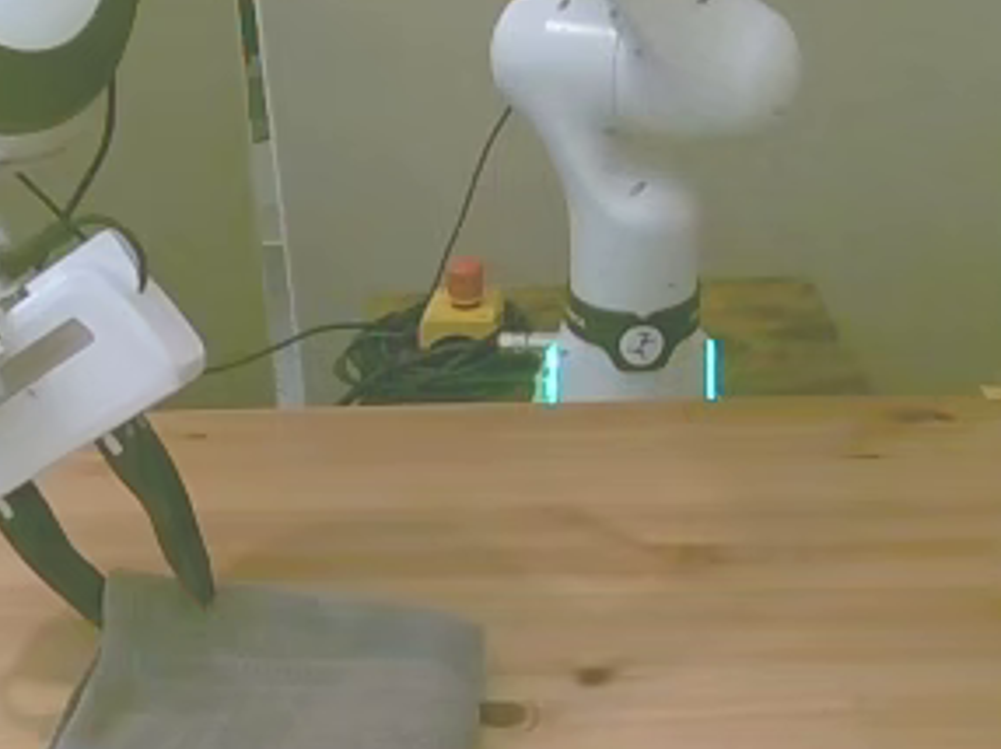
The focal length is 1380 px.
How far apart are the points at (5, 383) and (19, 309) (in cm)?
4.2
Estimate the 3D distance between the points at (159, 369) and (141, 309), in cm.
2.8
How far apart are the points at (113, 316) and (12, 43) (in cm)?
12.6
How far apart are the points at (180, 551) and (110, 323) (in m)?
0.12
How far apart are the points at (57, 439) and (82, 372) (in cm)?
4.0
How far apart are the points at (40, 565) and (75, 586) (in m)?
0.02
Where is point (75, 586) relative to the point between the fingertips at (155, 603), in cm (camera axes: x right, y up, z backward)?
-4.3, 0.9, -0.3
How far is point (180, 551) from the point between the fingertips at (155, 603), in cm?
4.7
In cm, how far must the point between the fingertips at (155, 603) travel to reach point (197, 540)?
4.8
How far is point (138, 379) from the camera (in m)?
0.65
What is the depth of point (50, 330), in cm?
65.2
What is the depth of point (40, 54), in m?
0.57
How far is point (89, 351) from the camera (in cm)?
64.7
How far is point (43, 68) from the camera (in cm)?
57.4
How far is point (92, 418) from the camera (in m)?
0.66
